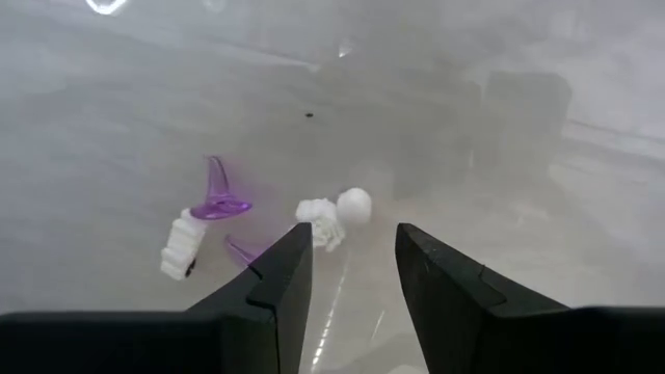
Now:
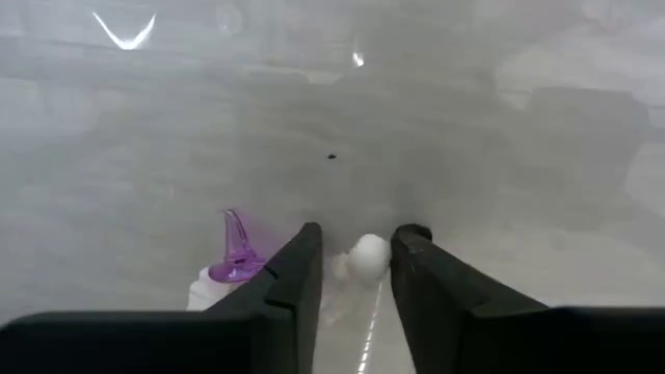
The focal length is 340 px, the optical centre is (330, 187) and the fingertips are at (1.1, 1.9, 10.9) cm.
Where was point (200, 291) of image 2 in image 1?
[182, 227]
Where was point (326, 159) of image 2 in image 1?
[304, 117]
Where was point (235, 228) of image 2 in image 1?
[217, 173]
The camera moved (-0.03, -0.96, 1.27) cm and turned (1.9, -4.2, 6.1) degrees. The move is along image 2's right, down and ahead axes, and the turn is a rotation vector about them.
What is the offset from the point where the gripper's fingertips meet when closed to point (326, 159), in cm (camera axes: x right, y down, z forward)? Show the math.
Match in image 1: (304, 117)
Lens distortion: small
Corrected for the turn = (304, 117) rotated by (-1.9, 4.2, -6.1) degrees = (322, 131)
Parallax in y = 131 - 159 = -28 px
Pixels from centre = 131 - 187 = -56 px
Depth = (focal length * move down - pixels from centre * move ahead) / parallax = (340 * (-0.96) - (-56) * 1.27) / (-28) = (-326.4 - (-71.12)) / (-28) = -255.28 / (-28) = 9.1 cm
Right of the camera = (x - centre x) * depth / focal length = (326 - 330) * 9.1 / 340 = -0.1 cm
Down from the camera = (y - centre y) * depth / focal length = (159 - 187) * 9.1 / 340 = -0.7 cm
From the fingertips = (right, down, depth) - fingertips = (-0.1, -0.7, 9.1) - (1.1, 1.9, 10.9) = (-1.2, -2.6, -1.8) cm
If I closed now, would that point be between the fingertips? no
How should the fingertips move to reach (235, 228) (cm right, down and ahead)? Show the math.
Match in image 1: (217, 173)
Lens distortion: small
Corrected for the turn = (217, 173) rotated by (-1.9, 4.2, -6.1) degrees = (244, 195)
Parallax in y = 195 - 228 = -33 px
Pixels from centre = 195 - 187 = 8 px
Depth = (focal length * move down - pixels from centre * move ahead) / parallax = (340 * (-0.96) - 8 * 1.27) / (-33) = (-326.4 - 10.16) / (-33) = -336.56 / (-33) = 10.2 cm
Right of the camera = (x - centre x) * depth / focal length = (235 - 330) * 10.2 / 340 = -2.8 cm
Down from the camera = (y - centre y) * depth / focal length = (228 - 187) * 10.2 / 340 = 1.2 cm
From the fingertips = (right, down, depth) - fingertips = (-2.8, 1.2, 10.2) - (1.1, 1.9, 10.9) = (-3.9, -0.7, -0.7) cm
If I closed now, would that point be between the fingertips? maybe
